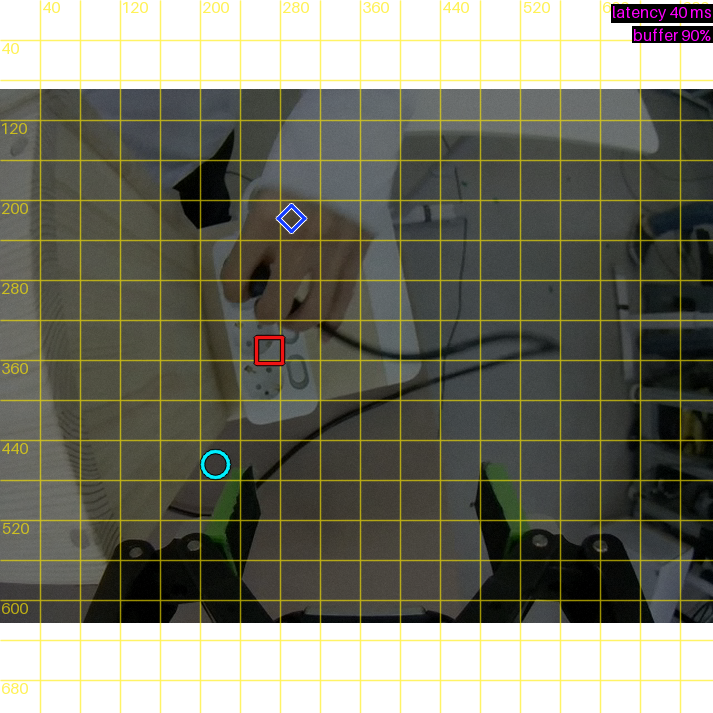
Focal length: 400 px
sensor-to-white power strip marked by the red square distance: 35.7 centimeters
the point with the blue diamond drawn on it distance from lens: 22.4 centimeters
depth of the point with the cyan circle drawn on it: 44.4 centimeters
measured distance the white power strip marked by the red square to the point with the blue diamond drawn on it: 15.7 centimeters
